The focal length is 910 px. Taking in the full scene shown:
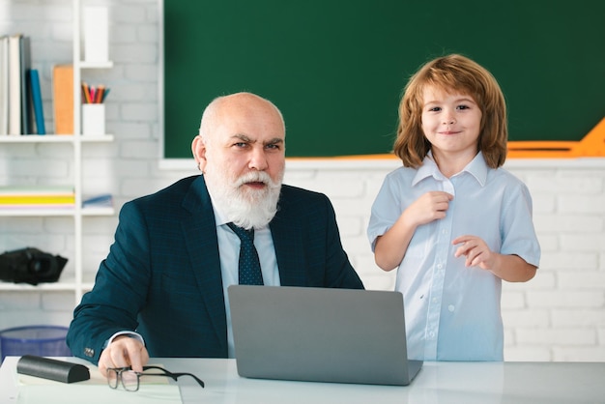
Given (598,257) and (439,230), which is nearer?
(439,230)

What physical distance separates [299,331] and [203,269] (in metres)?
0.51

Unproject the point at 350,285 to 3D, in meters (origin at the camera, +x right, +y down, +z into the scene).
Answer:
(0.12, 0.22, 2.36)

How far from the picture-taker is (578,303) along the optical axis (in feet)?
12.7

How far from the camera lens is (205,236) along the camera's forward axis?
7.06ft

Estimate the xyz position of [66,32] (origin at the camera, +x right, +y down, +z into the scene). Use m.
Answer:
(-0.99, -0.71, 3.80)

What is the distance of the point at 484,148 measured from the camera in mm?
2445

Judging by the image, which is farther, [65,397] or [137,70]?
[137,70]

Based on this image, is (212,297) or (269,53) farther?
(269,53)

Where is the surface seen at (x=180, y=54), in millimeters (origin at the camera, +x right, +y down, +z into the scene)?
(-507, -611, 3773)

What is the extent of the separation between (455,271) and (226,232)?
610 millimetres

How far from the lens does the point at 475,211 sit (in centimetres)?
239

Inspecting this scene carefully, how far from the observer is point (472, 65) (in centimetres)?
245

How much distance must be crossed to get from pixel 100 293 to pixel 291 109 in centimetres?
191

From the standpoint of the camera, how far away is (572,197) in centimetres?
386

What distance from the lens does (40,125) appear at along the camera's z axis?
143 inches

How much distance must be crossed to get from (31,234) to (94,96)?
2.22 feet

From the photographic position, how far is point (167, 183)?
3820 mm

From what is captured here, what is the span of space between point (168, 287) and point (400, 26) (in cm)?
208

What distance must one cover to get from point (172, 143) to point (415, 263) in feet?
5.50

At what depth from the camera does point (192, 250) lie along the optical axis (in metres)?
2.13

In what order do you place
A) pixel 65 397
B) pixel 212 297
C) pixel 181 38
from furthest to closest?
pixel 181 38 > pixel 212 297 > pixel 65 397

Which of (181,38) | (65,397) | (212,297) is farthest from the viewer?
(181,38)
